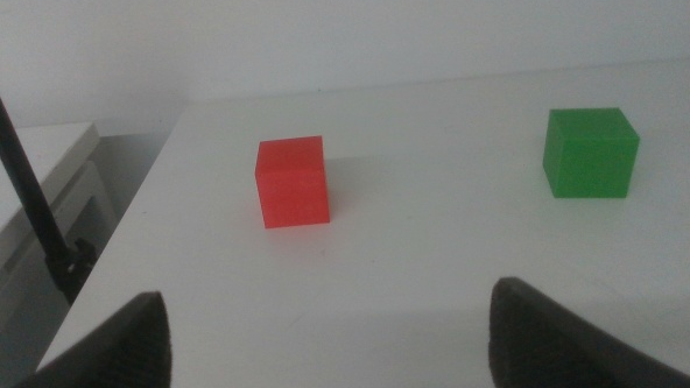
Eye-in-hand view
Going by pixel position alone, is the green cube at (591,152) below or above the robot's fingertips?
Above.
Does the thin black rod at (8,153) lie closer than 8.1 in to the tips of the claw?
No.
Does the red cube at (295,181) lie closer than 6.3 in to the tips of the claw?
No.
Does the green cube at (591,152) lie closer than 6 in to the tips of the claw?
No.
